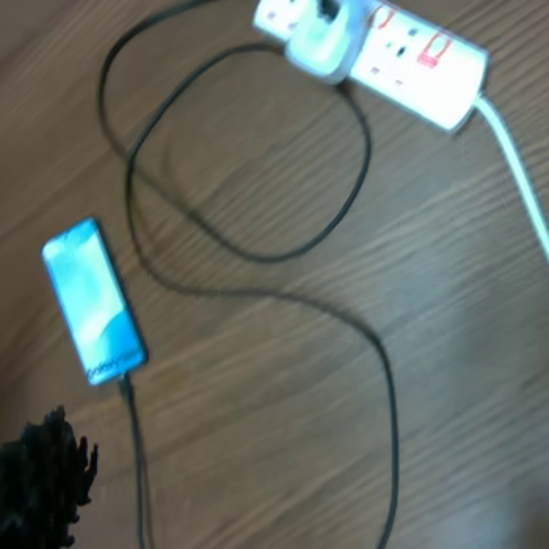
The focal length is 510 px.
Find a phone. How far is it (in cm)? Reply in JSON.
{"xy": [76, 256], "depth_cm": 51.4}
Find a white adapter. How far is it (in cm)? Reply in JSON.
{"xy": [418, 63], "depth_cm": 40.0}
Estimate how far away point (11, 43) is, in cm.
53.3
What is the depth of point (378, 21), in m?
0.407
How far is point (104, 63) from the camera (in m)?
0.514
